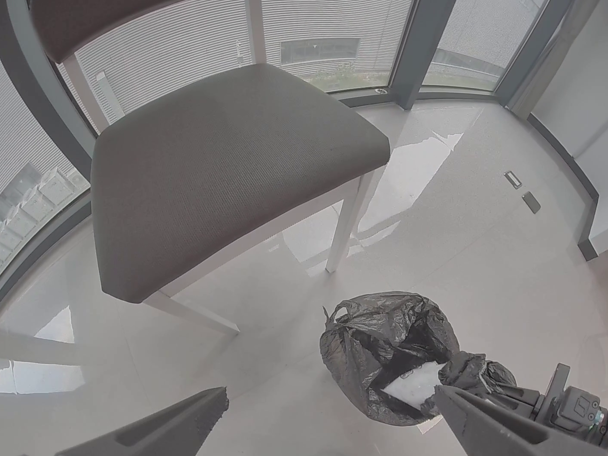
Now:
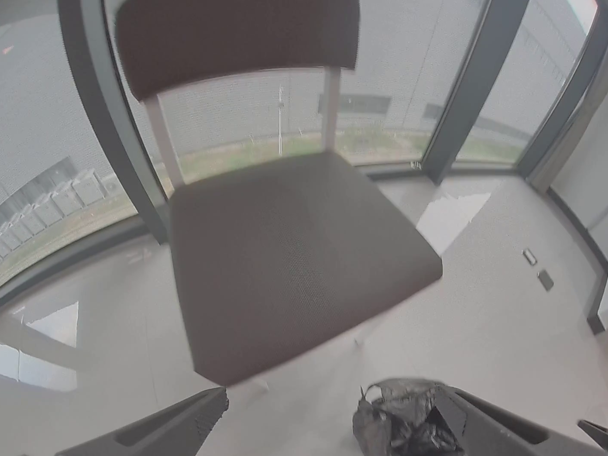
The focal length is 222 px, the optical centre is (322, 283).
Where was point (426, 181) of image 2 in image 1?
[394, 107]
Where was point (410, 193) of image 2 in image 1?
[378, 118]
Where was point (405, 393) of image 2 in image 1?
[375, 308]
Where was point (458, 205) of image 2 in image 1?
[431, 129]
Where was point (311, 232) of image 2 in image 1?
[228, 128]
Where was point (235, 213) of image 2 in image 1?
[154, 132]
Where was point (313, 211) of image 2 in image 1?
[234, 111]
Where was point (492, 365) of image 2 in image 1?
[479, 288]
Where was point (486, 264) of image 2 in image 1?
[465, 186]
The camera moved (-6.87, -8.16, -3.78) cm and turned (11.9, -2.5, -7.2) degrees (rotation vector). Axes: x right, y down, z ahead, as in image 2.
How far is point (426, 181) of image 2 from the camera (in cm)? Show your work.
Same point in image 1: (394, 107)
Lens distortion: too large to triangulate
Estimated depth ≈ 122.7 cm
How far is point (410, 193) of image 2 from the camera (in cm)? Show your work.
Same point in image 1: (378, 118)
Lens distortion: too large to triangulate
Estimated depth ≈ 113.4 cm
